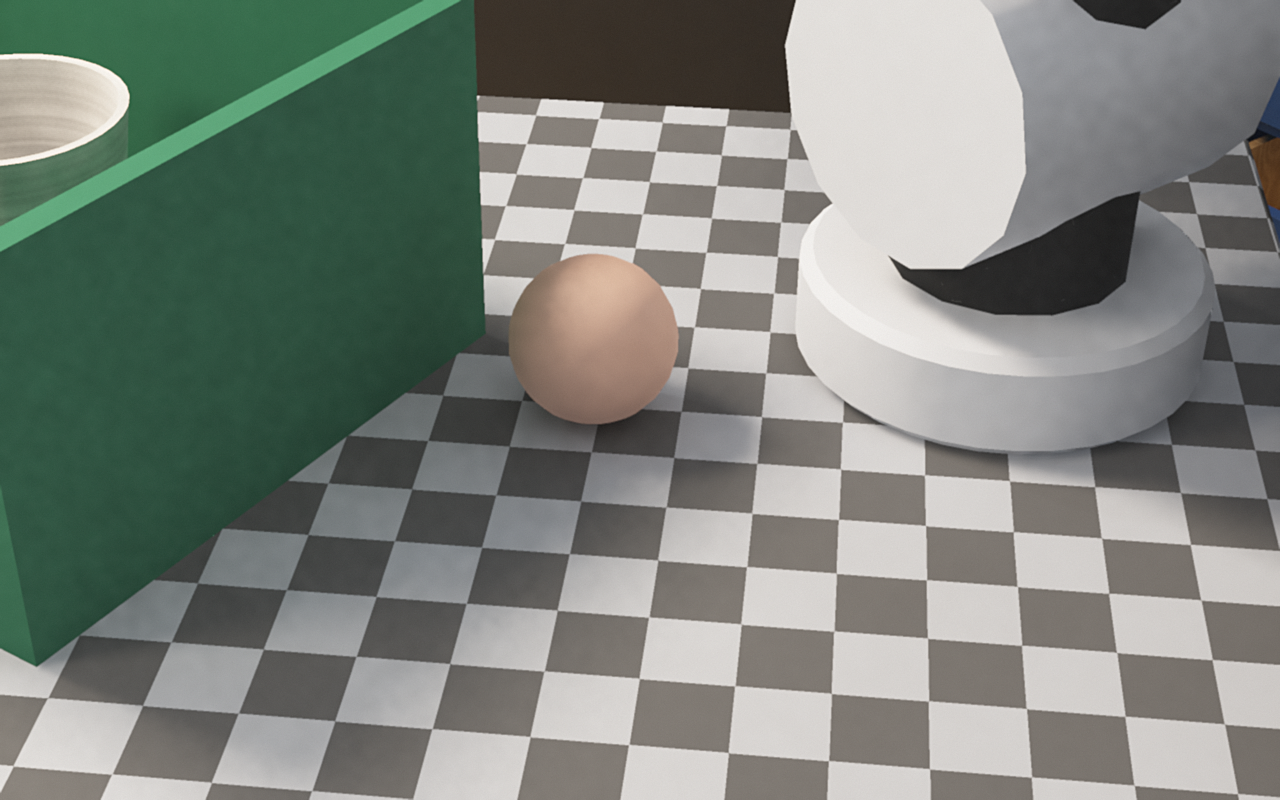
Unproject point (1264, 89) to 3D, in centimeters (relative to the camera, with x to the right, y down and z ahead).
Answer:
(18.7, -9.3, 62.2)

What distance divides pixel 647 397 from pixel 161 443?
5.81 inches

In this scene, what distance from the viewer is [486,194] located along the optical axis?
76.8cm

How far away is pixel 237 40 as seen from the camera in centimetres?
67.4

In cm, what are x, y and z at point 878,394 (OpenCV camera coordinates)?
(7.3, -0.2, 63.6)

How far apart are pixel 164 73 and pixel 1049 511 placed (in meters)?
0.329

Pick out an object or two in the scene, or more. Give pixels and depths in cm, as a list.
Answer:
- ball (593, 339): 61.0 cm

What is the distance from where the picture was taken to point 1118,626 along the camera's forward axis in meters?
0.566

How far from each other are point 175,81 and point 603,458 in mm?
205

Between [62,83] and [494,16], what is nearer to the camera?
[62,83]

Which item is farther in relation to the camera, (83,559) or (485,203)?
(485,203)

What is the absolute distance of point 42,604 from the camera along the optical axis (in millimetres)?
541

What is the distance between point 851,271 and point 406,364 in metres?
0.143

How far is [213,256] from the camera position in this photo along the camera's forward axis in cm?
55.6

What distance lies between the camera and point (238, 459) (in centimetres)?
59.4

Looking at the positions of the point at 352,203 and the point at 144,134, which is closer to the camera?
the point at 352,203

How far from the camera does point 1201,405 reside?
65.6 cm

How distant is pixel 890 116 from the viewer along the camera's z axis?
605 millimetres
